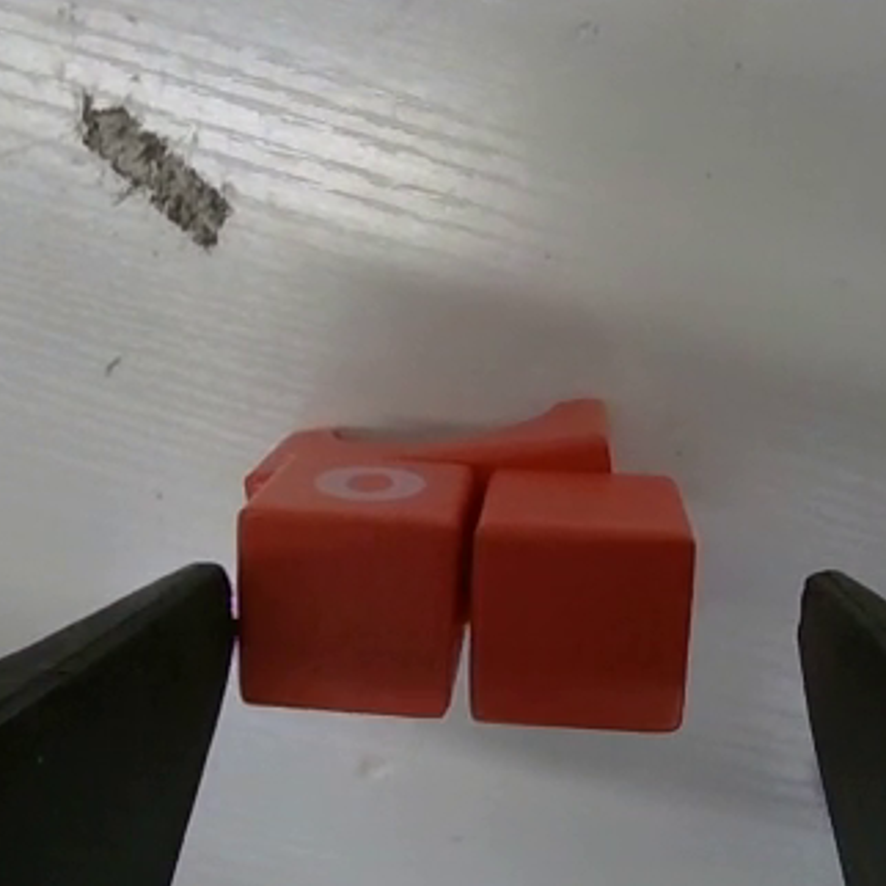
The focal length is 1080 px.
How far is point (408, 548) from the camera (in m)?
0.144
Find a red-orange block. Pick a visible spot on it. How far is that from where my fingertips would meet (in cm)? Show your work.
Where the fingertips would meet: at (510, 595), depth ≈ 14.9 cm
Red-orange block: at (579, 554), depth ≈ 14.3 cm
Forward = object depth - fingertip depth = 14.3 - 14.9 = -0.6 cm
Right of the fingertips ≈ 0.9 cm
Down from the fingertips ≈ -0.6 cm
Distance = sqrt(forward^2 + right^2 + down^2) = sqrt((-0.6)^2 + 0.9^2 + (-0.6)^2) = 1.2 cm
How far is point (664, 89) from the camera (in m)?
0.184
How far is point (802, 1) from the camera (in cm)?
18.0
